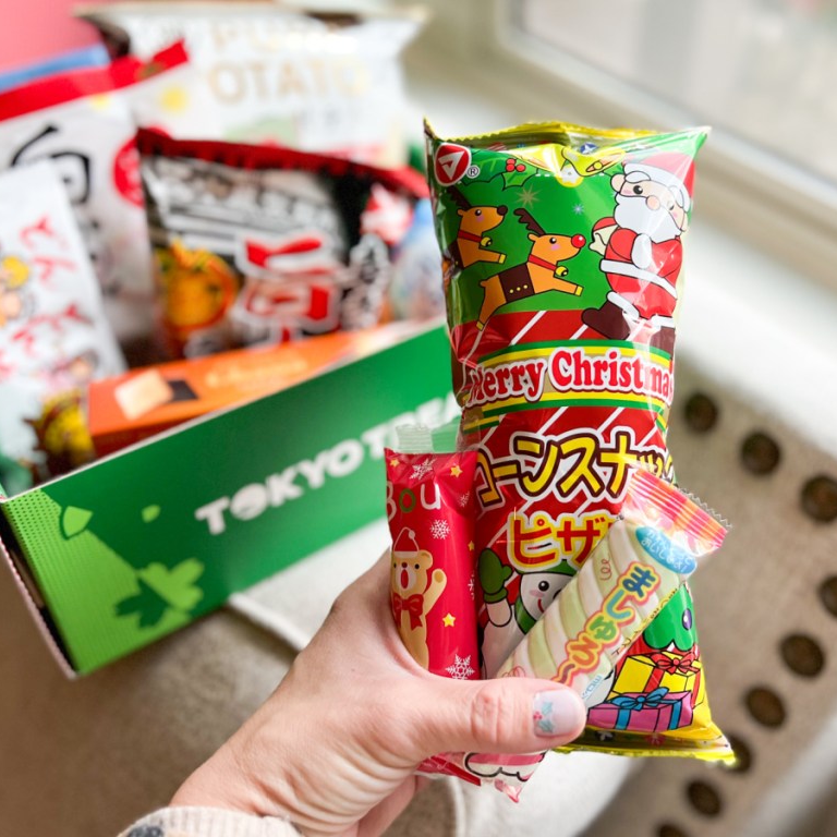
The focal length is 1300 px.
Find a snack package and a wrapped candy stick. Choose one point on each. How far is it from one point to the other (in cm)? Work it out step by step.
Snack package: at (560, 346), depth ≈ 41.0 cm
Wrapped candy stick: at (434, 561), depth ≈ 41.0 cm
Offset in the image plane ≈ 7.9 cm
Depth offset = 41.0 - 41.0 = 0.0 cm
Distance = √(offset in the image plane² + depth offset²) = √(7.9² + 0.0²) = 7.9 cm
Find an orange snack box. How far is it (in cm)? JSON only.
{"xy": [219, 383], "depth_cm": 55.3}
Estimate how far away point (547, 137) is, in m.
0.45
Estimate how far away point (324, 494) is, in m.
0.55
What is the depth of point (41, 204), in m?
0.57
